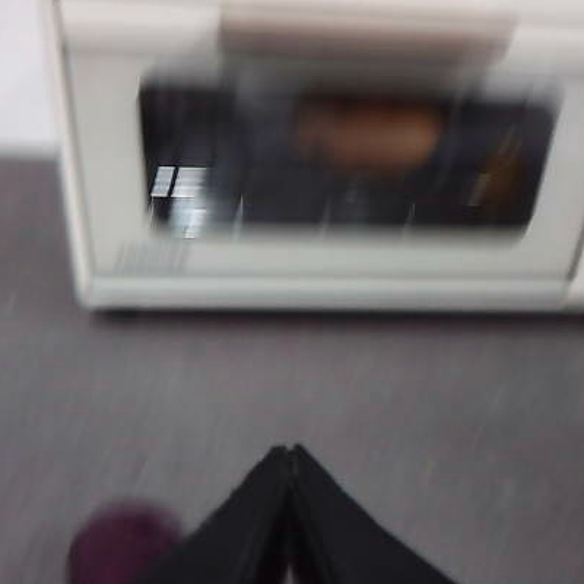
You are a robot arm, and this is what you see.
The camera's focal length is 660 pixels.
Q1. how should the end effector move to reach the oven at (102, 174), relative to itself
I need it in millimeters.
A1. 102 millimeters to the left, 25 millimeters up and 266 millimeters forward in the gripper frame.

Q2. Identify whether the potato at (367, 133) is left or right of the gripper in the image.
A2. For the potato at (367, 133), it's right.

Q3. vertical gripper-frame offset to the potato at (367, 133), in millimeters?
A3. Estimate: 47 millimeters up.

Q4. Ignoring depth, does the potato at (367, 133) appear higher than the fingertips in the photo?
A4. Yes.

